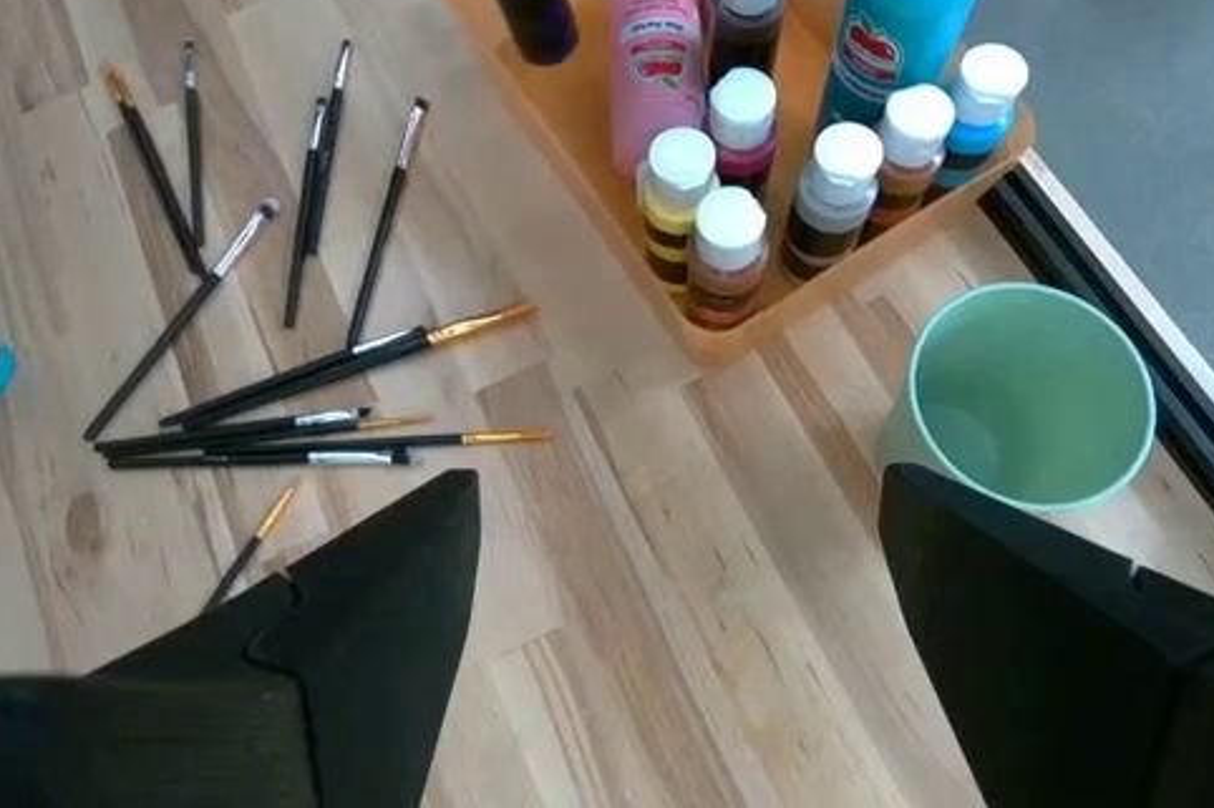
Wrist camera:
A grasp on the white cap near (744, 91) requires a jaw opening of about 2.5cm.
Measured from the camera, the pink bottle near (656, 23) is 41.1cm away.
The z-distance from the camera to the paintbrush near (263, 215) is 44.3cm.
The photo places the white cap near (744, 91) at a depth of 33.4cm.
